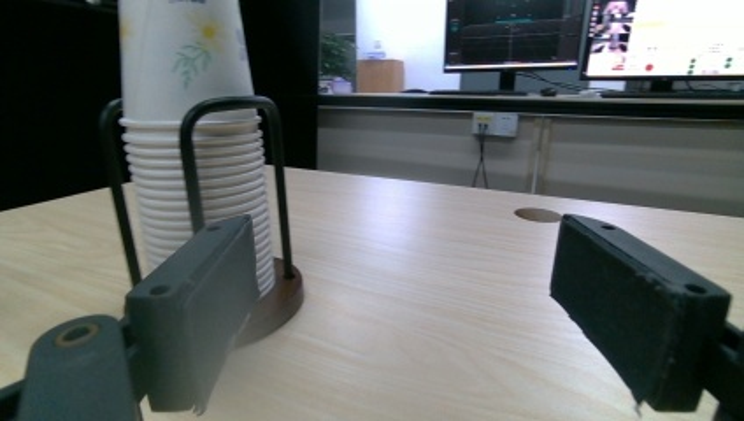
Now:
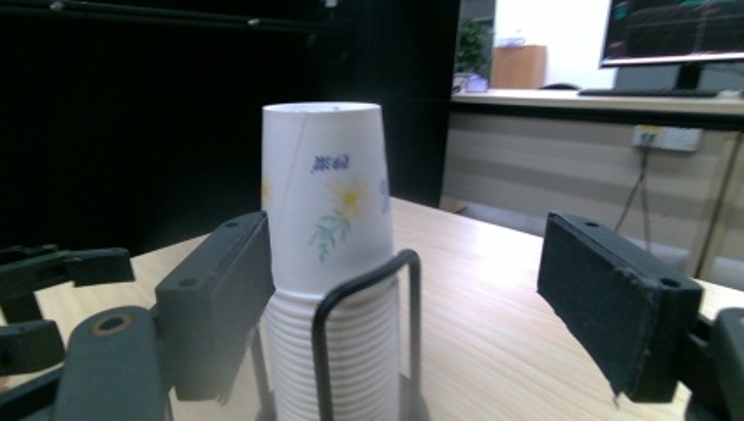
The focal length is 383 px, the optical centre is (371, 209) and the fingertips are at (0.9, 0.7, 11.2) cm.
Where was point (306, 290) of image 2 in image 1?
[169, 117]
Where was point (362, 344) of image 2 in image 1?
[230, 175]
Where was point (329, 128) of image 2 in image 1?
out of view
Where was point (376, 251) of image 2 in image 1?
[236, 89]
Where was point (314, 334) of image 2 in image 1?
[182, 146]
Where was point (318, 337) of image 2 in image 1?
[186, 147]
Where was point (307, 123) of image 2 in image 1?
out of view
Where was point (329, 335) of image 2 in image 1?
[196, 152]
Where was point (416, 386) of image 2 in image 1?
[289, 260]
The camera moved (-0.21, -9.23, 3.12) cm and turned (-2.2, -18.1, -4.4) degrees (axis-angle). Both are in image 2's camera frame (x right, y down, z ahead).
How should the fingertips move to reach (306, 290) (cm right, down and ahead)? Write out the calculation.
Same point in image 1: (169, 117)
Lens distortion: small
With the camera's turn undone = (169, 117) rotated by (2.2, 18.1, 4.4) degrees = (311, 102)
Parallax in y = 102 - 290 = -188 px
Pixels from centre = 102 - 209 = -107 px
Depth = (focal length × move down - pixels from centre × move ahead) / parallax = (383 × (-9.23) - (-107) × 3.12) / (-188) = (-3535.09 - (-333.84)) / (-188) = -3201.25 / (-188) = 17.0 cm
Right of the camera = (x - centre x) × depth / focal length = (306 - 371) × 17.0 / 383 = -2.9 cm
Down from the camera = (y - centre y) × depth / focal length = (290 - 209) × 17.0 / 383 = 3.6 cm
Offset = (right, down, depth) - fingertips = (-2.9, 3.6, 17.0) - (0.9, 0.7, 11.2) = (-3.8, 2.9, 5.8) cm
Between the fingers? no
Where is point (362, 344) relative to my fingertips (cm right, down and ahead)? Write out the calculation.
Same point in image 1: (230, 175)
Lens distortion: small
With the camera's turn undone = (230, 175) rotated by (2.2, 18.1, 4.4) degrees = (360, 157)
Parallax in y = 157 - 344 = -187 px
Pixels from centre = 157 - 209 = -52 px
Depth = (focal length × move down - pixels from centre × move ahead) / parallax = (383 × (-9.23) - (-52) × 3.12) / (-187) = (-3535.09 - (-162.24)) / (-187) = -3372.85 / (-187) = 18.0 cm
Right of the camera = (x - centre x) × depth / focal length = (362 - 371) × 18.0 / 383 = -0.4 cm
Down from the camera = (y - centre y) × depth / focal length = (344 - 209) × 18.0 / 383 = 6.3 cm
Offset = (right, down, depth) - fingertips = (-0.4, 6.3, 18.0) - (0.9, 0.7, 11.2) = (-1.3, 5.6, 6.8) cm
Between the fingers? no
